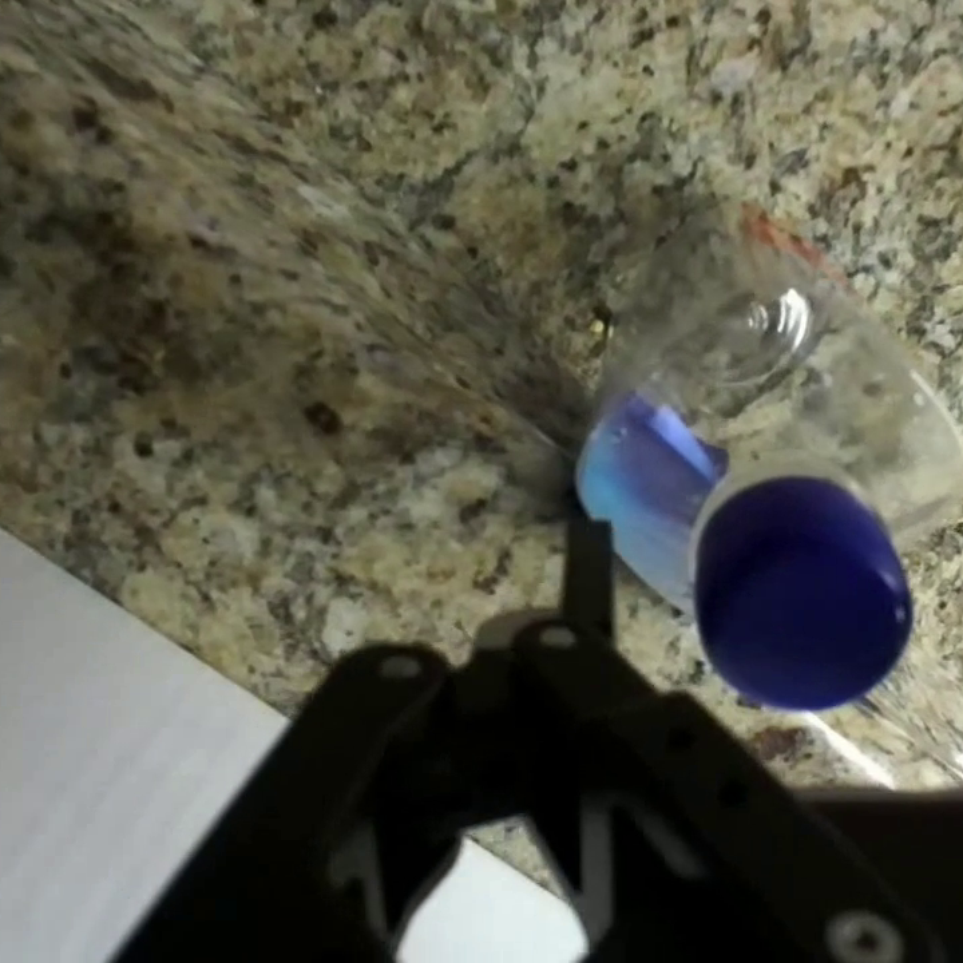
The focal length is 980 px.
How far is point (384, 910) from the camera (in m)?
0.10
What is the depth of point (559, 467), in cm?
20.7
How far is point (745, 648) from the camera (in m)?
0.14
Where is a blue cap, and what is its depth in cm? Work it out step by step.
Location: (803, 599)
Opposite edges: (762, 482), (836, 705)
Span in pixels = √((836 − 762)² + (705 − 482)²) = 235 px
Actual span ≈ 3.4 cm
Distance from the camera = focal length × actual span / span in pixels = 980 × 3.4 / 235 = 14.2 cm
